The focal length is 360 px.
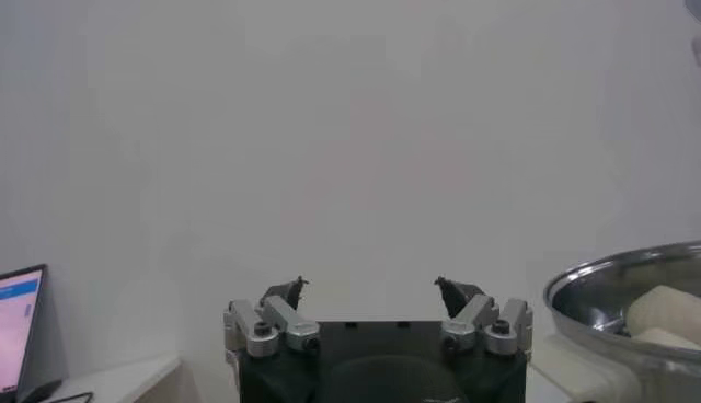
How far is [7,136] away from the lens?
0.740 m

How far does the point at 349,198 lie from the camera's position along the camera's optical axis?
683 millimetres

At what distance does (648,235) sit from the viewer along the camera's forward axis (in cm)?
61.1

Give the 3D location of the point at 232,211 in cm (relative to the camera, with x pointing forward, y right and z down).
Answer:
(70.7, -23.5, 1.7)

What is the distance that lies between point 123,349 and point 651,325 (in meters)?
0.871

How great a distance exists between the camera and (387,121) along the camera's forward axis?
0.672 m

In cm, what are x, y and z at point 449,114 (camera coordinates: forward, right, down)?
(65.9, 17.8, -16.2)

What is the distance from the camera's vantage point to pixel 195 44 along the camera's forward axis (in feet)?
2.309

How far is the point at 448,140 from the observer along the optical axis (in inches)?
26.02

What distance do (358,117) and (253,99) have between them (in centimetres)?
20.8

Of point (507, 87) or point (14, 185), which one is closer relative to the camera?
point (507, 87)

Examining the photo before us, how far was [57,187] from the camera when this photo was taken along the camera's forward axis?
2.415ft

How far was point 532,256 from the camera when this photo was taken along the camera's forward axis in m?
0.644

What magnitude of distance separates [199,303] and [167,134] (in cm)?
34.5

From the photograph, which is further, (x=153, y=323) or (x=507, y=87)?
(x=153, y=323)

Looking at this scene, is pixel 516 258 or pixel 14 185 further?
pixel 14 185

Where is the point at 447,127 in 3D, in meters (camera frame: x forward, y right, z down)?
(0.660, 0.174, -0.138)

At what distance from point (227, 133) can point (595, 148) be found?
2.218ft

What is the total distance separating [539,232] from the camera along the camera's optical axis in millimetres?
641

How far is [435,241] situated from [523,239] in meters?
0.155

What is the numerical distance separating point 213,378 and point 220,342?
0.250 feet
